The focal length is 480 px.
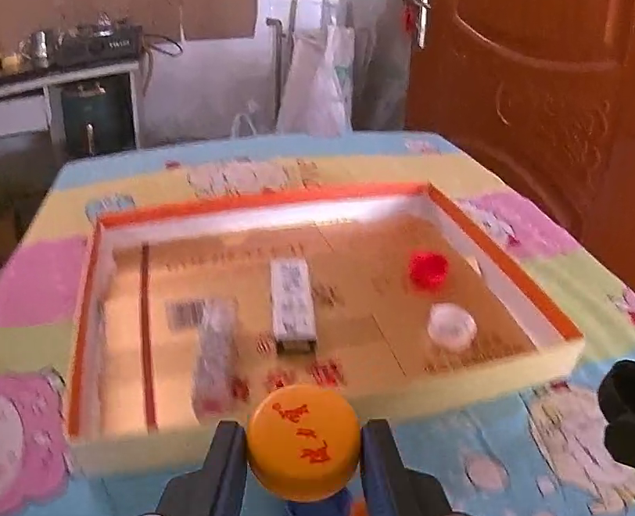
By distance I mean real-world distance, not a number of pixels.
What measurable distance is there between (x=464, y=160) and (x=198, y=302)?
0.433 metres

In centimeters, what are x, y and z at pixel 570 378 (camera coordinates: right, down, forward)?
(16.7, 7.4, 27.6)

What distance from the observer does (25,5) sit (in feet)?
5.254

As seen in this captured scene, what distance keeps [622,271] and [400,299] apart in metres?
0.514

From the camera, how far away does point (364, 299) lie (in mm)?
327

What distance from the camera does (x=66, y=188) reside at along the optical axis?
0.502m

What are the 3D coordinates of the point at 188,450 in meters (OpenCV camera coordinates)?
(-0.060, 0.089, 0.205)

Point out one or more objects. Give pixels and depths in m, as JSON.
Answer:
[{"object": "patterned tablecloth", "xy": [12, 453], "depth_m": 0.202}]

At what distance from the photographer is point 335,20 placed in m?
2.090

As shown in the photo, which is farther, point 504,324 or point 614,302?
point 614,302

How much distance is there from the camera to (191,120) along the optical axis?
2084 mm

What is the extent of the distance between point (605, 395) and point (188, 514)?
0.145 metres

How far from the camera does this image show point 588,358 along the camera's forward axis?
293 millimetres

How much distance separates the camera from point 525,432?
0.785 ft

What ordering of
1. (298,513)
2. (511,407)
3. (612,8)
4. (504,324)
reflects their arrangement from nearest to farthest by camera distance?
1. (298,513)
2. (511,407)
3. (504,324)
4. (612,8)

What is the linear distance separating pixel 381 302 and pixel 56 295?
9.43 inches

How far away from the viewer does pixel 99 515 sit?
18.2cm

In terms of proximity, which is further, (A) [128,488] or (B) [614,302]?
(B) [614,302]
